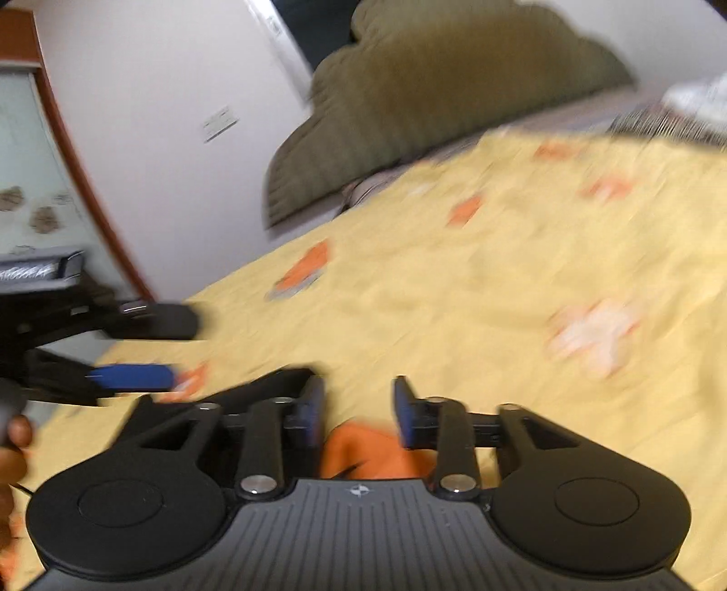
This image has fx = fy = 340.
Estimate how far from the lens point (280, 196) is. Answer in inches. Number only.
53.6
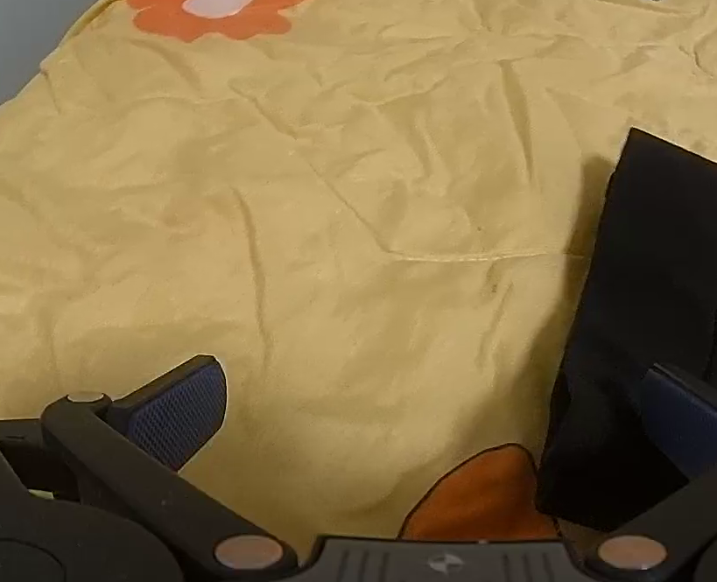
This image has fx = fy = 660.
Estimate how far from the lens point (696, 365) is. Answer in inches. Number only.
7.3
